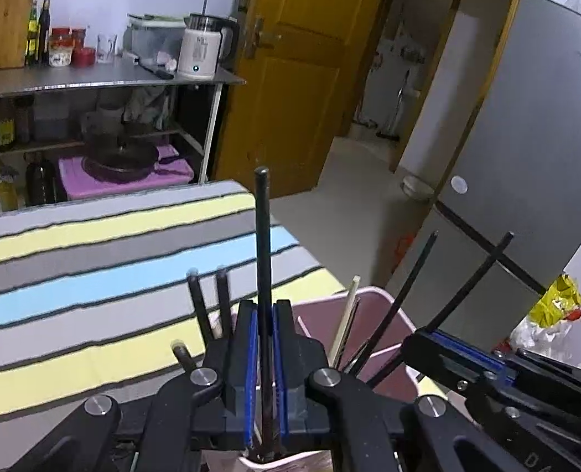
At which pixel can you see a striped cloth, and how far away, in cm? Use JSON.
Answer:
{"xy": [22, 278], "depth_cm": 30.8}

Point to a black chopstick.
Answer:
(262, 233)

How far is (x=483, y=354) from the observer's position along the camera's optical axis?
142mm

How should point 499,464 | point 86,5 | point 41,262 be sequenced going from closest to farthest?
point 499,464
point 41,262
point 86,5

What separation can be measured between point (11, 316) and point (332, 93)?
1835 mm

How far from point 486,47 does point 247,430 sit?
114.80 inches

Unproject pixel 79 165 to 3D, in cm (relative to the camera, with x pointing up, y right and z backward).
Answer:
(27.7, -84.4, -115.6)

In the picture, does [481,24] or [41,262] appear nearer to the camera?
[41,262]

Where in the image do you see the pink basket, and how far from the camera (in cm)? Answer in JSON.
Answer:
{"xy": [374, 294], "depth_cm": 26.8}

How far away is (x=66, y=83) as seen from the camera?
804 mm

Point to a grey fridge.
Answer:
(565, 145)

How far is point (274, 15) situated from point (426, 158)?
2.01 metres

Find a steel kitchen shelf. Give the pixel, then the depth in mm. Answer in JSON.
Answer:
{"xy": [78, 84], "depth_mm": 822}

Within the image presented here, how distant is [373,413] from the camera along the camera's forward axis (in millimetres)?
67

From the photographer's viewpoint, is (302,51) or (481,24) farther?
(481,24)

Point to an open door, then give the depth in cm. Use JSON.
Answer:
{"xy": [316, 17], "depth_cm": 135.9}

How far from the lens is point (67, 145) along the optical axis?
113.1cm

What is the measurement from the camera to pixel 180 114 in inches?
59.05

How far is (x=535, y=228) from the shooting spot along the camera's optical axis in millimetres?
813

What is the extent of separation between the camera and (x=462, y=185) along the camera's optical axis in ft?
3.19

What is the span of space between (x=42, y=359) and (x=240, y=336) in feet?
0.94

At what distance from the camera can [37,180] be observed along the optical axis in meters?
1.15

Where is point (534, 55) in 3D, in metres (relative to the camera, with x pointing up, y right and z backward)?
(0.492, 0.704, -0.673)
